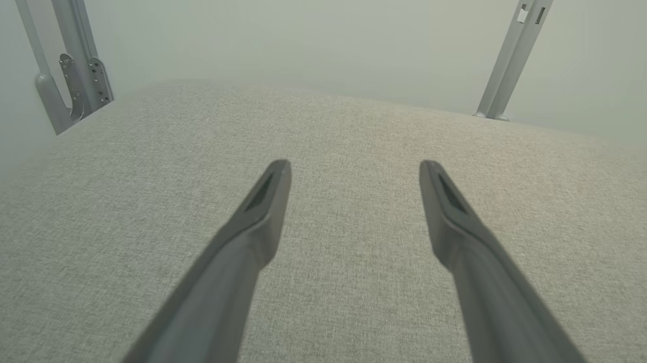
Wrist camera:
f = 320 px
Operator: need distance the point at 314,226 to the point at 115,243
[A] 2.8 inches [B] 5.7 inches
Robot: [B]
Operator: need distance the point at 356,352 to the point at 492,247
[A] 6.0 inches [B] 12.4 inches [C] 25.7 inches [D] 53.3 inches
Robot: [A]
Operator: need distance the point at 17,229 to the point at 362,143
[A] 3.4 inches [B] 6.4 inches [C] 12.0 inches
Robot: [C]
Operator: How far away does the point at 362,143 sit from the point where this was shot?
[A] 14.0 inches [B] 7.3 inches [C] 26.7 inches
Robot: [A]
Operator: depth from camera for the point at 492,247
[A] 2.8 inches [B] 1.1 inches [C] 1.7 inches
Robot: [A]
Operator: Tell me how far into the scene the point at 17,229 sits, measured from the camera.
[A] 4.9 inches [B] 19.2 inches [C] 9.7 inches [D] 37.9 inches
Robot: [C]
